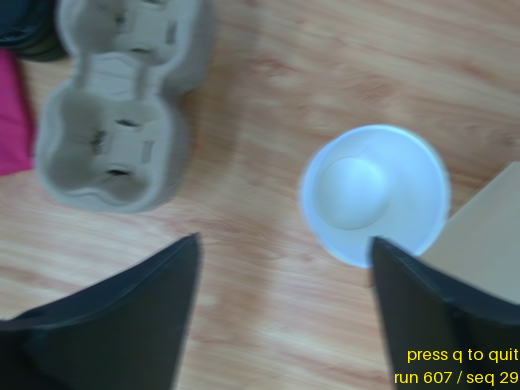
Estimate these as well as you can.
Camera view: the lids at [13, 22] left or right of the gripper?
left
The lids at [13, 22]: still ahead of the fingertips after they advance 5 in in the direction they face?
yes
